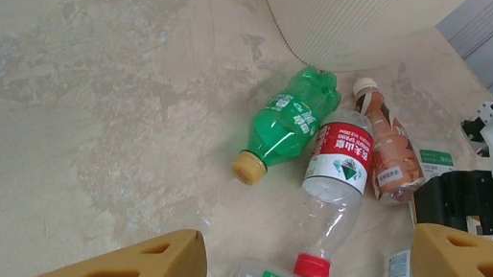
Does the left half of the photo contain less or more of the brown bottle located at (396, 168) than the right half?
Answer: Less
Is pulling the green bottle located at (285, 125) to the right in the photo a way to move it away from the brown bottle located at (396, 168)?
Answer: No
